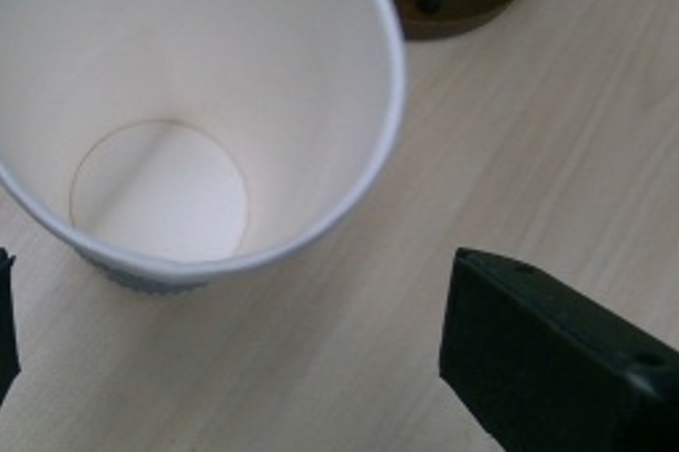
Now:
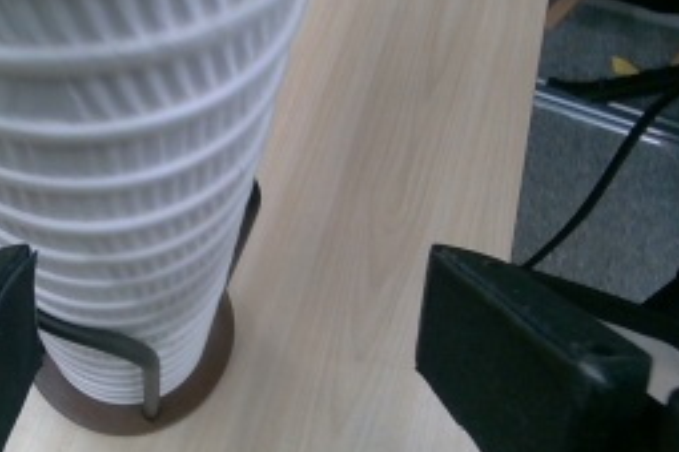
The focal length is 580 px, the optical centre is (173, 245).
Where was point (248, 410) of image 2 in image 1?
[534, 53]
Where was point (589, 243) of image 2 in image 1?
out of view
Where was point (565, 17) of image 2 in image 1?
out of view
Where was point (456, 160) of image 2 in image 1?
out of view
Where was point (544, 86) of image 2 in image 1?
out of view
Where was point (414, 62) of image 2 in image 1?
out of view
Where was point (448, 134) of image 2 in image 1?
out of view
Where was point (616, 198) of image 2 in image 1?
out of view
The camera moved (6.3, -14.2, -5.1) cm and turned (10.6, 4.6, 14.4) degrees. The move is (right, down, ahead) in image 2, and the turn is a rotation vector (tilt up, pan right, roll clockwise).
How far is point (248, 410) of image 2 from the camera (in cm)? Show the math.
In image 1: (534, 53)
Lens distortion: small
With the camera's turn undone = (534, 53) rotated by (-10.6, -4.6, -14.4) degrees = (416, 101)
Parallax in y = 101 - 410 = -309 px
Pixels from centre = 101 - 245 = -144 px
Depth = (focal length * move down - pixels from centre * move ahead) / parallax = (580 * (-14.2) - (-144) * (-5.1)) / (-309) = (-8236 - 734.4) / (-309) = -8970.4 / (-309) = 29.0 cm
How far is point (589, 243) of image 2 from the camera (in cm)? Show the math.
In image 1: out of view, so can't triangulate
Estimated depth: about 112.3 cm
